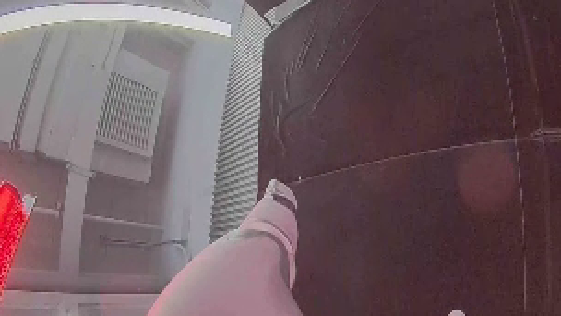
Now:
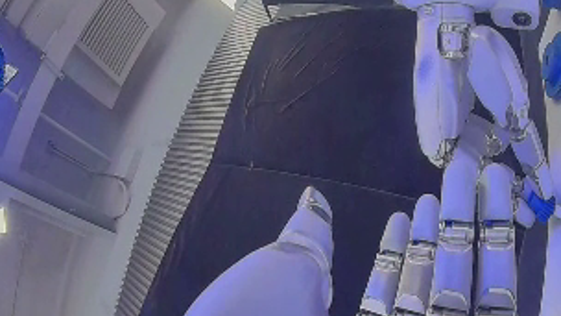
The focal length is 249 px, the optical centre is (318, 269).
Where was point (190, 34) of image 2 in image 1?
[199, 79]
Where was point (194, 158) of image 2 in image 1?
[241, 193]
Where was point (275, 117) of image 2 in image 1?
[311, 118]
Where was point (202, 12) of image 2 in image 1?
[202, 54]
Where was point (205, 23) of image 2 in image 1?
[209, 62]
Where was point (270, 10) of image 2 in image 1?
[268, 17]
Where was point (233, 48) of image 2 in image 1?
[245, 72]
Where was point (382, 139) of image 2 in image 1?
[432, 93]
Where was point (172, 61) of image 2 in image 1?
[191, 112]
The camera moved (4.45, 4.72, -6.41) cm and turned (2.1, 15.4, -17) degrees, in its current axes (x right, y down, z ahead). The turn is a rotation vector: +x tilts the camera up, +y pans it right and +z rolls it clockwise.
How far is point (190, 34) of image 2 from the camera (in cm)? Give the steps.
Match in image 1: (199, 79)
Lens distortion: too large to triangulate
Depth by eye: about 140.4 cm
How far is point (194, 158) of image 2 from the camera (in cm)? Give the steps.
Match in image 1: (241, 193)
Lens distortion: too large to triangulate
Depth by eye: about 122.1 cm
